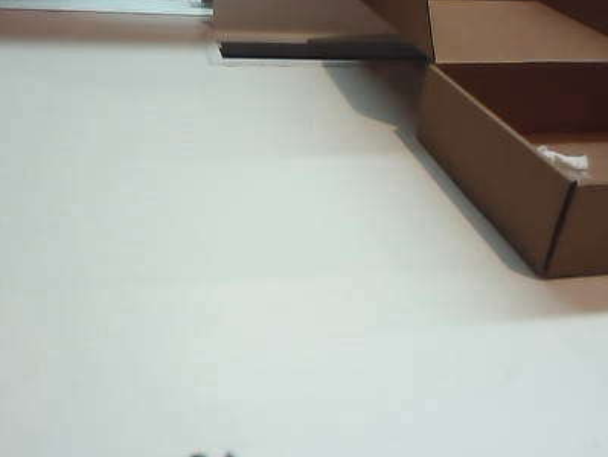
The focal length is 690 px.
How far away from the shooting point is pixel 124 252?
37.8 cm

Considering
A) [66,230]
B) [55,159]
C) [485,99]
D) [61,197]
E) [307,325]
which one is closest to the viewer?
[307,325]

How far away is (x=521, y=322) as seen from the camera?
1.192 ft

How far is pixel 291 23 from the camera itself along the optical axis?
0.74m

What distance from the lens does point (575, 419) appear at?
0.31m

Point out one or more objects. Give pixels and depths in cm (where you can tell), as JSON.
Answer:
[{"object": "smaller wad", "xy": [567, 159]}, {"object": "paper box", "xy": [572, 206], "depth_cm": 37.1}]

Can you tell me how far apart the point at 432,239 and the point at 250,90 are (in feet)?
0.80

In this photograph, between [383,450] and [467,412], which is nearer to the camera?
[383,450]

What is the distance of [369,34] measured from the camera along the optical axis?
0.76m

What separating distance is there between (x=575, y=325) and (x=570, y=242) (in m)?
0.05

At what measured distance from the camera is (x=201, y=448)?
0.28m

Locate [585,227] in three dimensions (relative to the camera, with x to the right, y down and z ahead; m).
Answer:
(0.153, -0.001, 0.382)

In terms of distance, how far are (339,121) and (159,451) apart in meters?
0.34

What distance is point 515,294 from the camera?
384mm

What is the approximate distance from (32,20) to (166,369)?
51.3cm

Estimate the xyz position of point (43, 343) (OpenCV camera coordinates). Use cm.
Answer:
(-11.9, 5.3, 31.5)

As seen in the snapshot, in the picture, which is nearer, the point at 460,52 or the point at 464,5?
the point at 460,52

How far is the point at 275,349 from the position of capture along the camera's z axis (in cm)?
32.7
